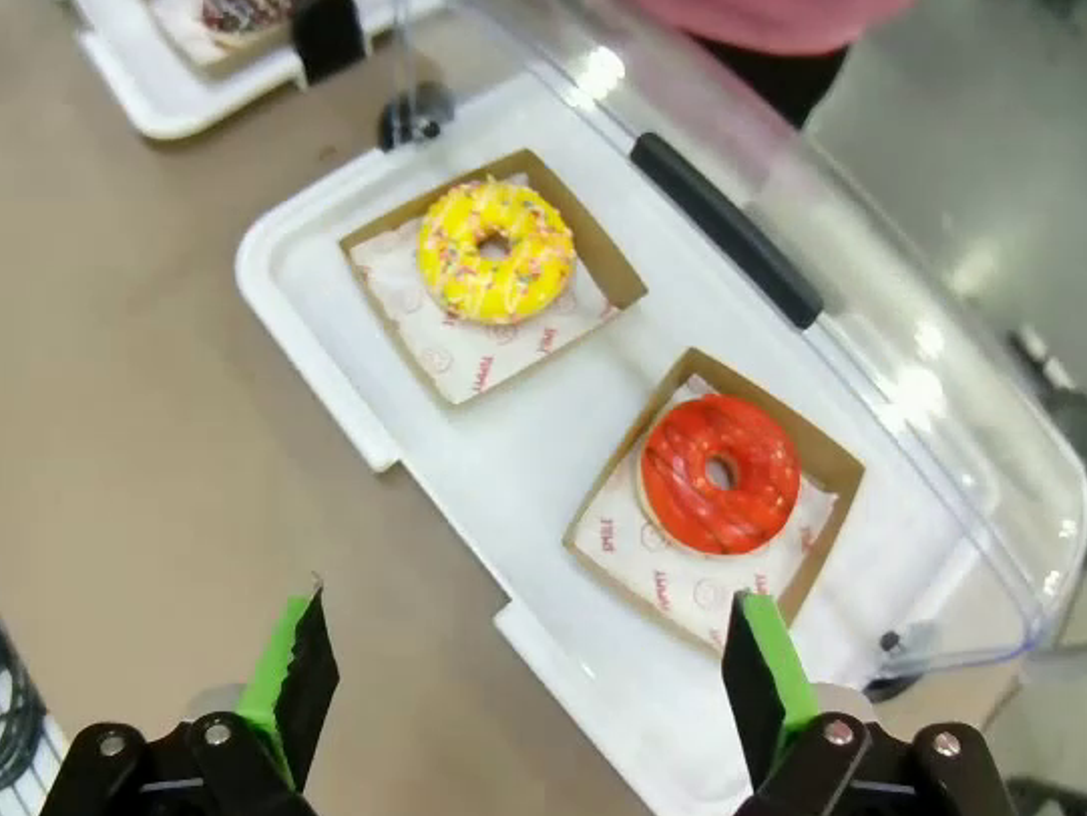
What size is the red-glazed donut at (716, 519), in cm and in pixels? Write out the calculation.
True size ≈ 9.0 cm
Edges: (720, 394), (720, 553)
Size in pixels = 553 − 394 = 159 px
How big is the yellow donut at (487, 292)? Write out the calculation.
True size ≈ 9.3 cm
Edges: (418, 251), (573, 251)
Size in pixels = 573 − 418 = 155 px
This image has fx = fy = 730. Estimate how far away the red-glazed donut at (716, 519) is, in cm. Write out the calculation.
Distance from the camera = focal length × true size ÷ size in pixels = 730 × 9.0 ÷ 159 = 41.3 cm
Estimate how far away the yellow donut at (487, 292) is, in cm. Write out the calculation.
Distance from the camera = focal length × true size ÷ size in pixels = 730 × 9.3 ÷ 155 = 43.8 cm
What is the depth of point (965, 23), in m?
2.000
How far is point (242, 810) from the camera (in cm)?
7.5
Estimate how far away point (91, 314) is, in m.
0.430
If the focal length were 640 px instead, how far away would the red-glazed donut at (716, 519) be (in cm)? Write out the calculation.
Distance from the camera = focal length × true size ÷ size in pixels = 640 × 9.0 ÷ 159 = 36.2 cm
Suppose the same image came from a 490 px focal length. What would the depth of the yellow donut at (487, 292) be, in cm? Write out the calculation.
Distance from the camera = focal length × true size ÷ size in pixels = 490 × 9.3 ÷ 155 = 29.4 cm
